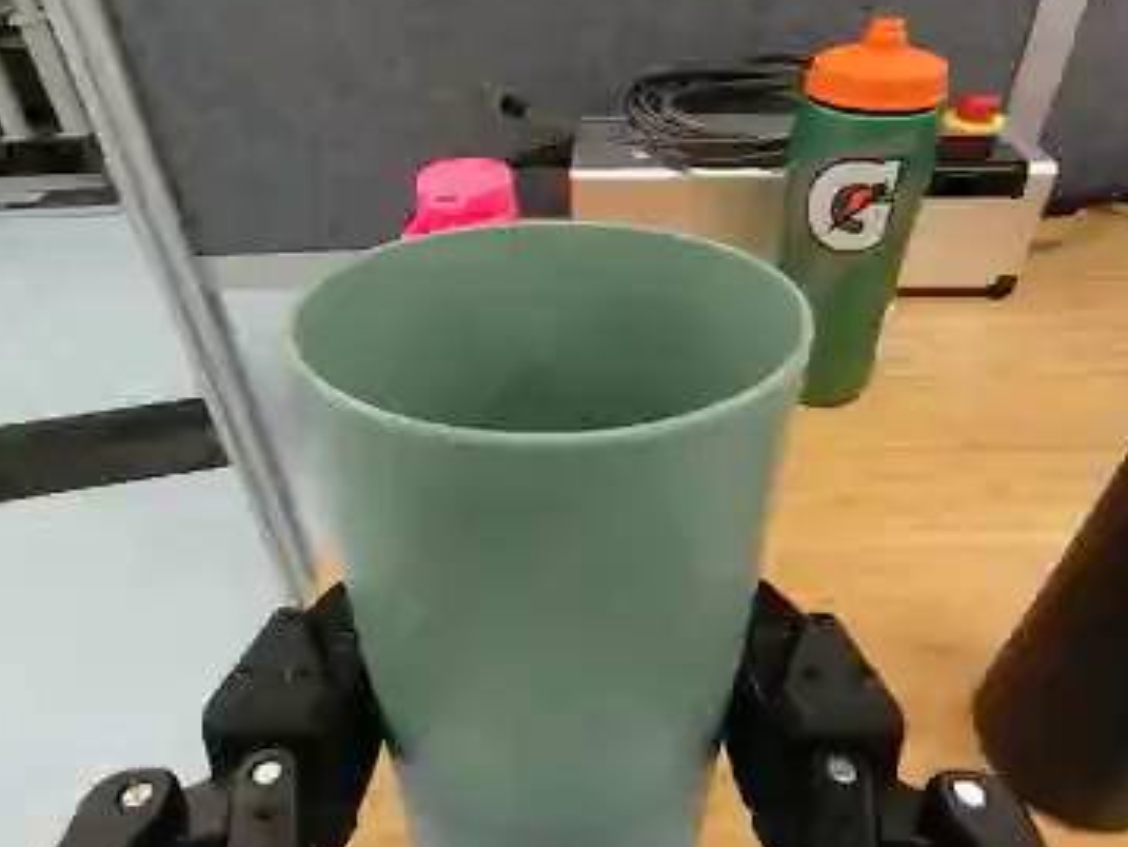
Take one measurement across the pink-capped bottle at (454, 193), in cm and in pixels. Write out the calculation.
Actual size ≈ 4.9 cm
Opposite edges: (415, 200), (515, 184)
Size in the image = √((515 - 415)² + (200 - 184)²) = 101 px
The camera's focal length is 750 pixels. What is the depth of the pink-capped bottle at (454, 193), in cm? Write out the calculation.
Depth = focal length · actual size / size in the image = 750 · 4.9 / 101 = 36.4 cm
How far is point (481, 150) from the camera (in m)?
0.75
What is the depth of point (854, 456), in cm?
45.8
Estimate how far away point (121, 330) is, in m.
1.92
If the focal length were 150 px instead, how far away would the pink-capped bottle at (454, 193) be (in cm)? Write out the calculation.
Depth = focal length · actual size / size in the image = 150 · 4.9 / 101 = 7.3 cm
